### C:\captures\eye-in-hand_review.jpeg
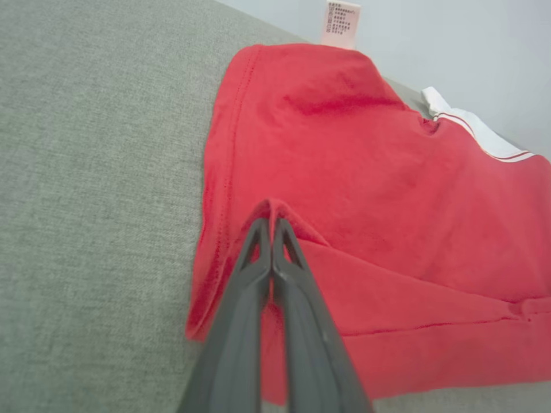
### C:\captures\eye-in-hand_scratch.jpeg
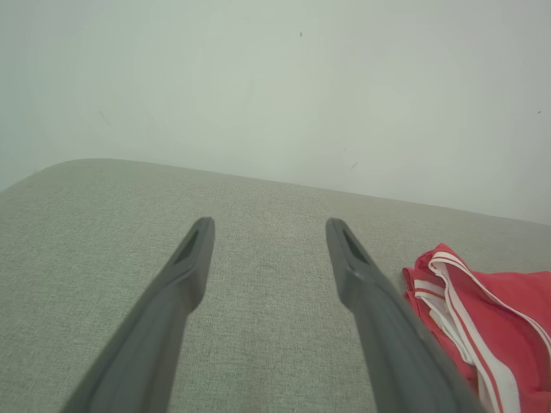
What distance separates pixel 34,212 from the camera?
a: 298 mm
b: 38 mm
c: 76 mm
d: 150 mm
a
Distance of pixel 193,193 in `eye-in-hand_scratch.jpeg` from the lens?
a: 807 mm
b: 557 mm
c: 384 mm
c
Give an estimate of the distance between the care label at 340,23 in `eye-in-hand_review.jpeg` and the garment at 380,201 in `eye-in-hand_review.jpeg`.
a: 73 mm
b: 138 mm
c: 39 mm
b
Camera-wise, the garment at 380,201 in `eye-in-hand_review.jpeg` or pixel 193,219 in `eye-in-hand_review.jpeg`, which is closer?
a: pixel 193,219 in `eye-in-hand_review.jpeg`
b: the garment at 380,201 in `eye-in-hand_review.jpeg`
a
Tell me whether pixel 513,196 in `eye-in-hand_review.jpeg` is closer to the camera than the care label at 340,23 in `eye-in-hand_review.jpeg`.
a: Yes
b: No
b
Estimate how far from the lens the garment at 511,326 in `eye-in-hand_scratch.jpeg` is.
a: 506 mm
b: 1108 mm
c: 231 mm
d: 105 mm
c
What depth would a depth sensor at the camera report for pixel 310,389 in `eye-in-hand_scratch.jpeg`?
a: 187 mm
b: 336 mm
a
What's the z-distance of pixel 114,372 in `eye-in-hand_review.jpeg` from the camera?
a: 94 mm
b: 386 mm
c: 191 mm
a
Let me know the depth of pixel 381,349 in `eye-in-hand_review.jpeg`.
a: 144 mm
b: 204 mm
a
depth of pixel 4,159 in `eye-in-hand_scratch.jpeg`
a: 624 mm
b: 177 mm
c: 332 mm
a
